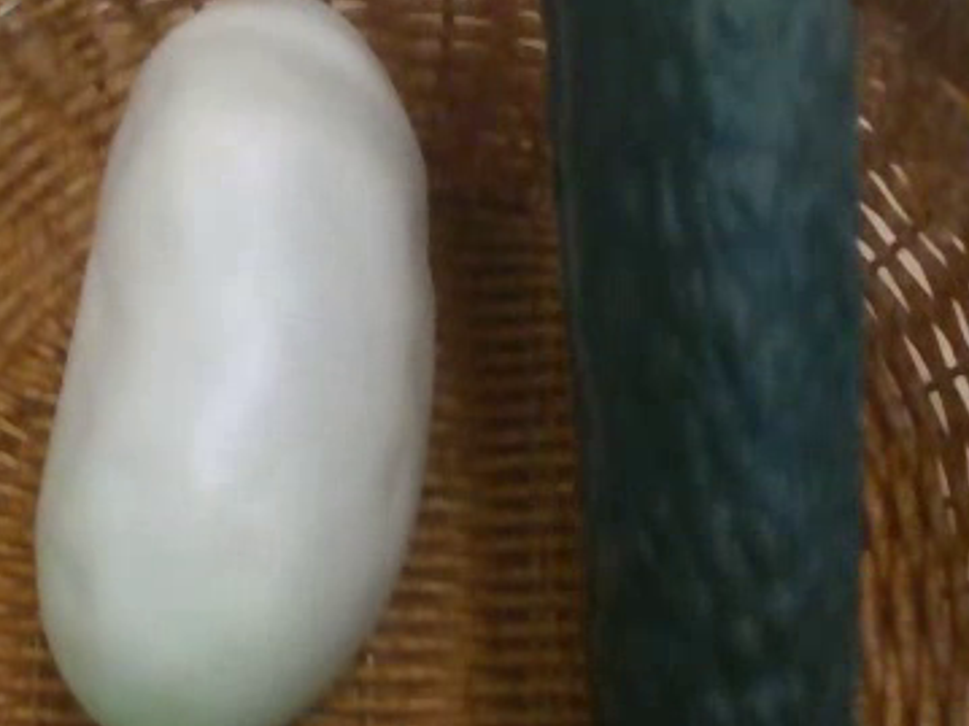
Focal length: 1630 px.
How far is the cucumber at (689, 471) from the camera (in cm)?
18.4
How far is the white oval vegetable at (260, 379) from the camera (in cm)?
25.7
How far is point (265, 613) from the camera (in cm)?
24.1
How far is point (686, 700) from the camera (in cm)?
18.6
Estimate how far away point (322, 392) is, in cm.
24.4
